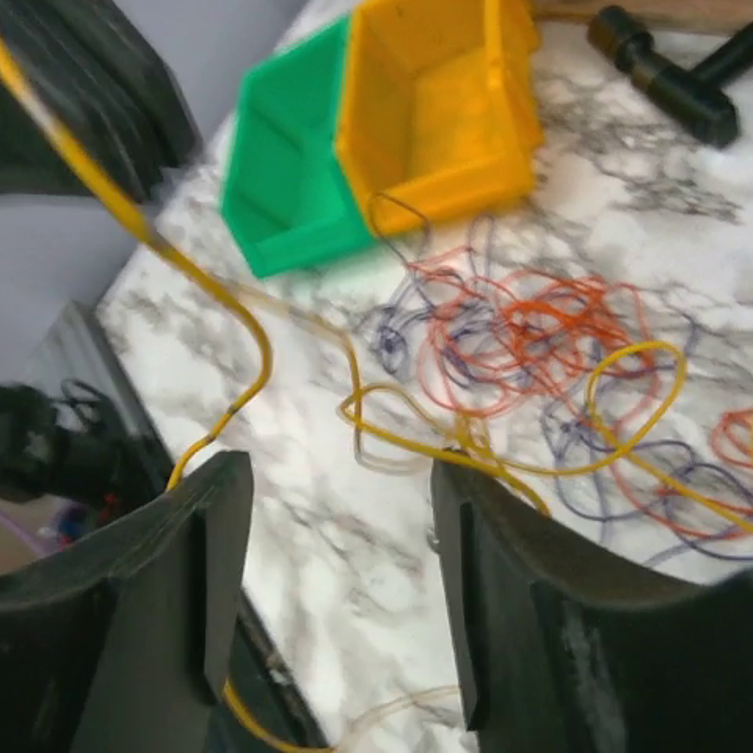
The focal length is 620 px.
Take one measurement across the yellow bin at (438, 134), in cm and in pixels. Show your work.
Real span ≈ 13.2 cm
Opposite edges: (341, 116), (537, 116)
Span in pixels = 537 - 341 = 196 px
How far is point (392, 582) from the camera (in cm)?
37.7
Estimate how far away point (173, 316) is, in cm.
63.1
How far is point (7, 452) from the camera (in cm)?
47.9
